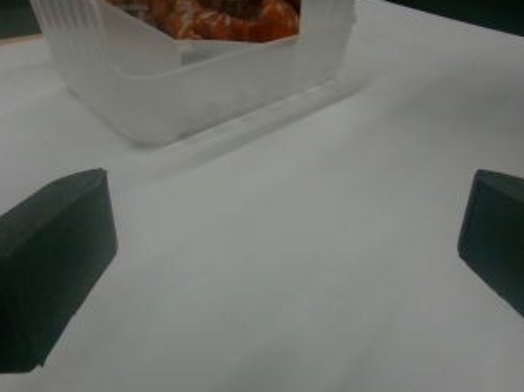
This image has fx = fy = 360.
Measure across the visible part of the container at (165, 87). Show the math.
True size ≈ 23.0 cm
Opposite edges: (59, 68), (336, 68)
Apparent size = 336 - 59 = 277 px
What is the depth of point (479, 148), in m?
0.271
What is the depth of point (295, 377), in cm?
12.9
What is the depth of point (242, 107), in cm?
26.6
